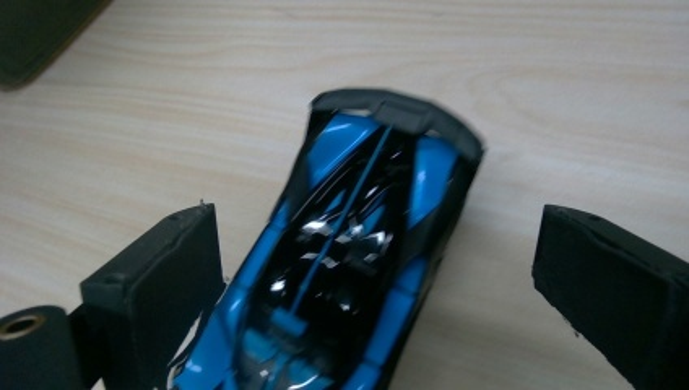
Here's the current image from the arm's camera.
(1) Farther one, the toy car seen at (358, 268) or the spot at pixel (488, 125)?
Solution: the spot at pixel (488, 125)
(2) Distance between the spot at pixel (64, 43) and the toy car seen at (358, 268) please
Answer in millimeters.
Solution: 289 millimetres
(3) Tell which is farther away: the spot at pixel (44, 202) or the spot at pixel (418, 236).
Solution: the spot at pixel (44, 202)
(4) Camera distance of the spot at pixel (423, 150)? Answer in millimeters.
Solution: 107 millimetres
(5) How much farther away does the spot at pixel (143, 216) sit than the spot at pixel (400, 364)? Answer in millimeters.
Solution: 51 millimetres
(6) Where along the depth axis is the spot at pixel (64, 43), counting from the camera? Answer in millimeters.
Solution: 253 millimetres
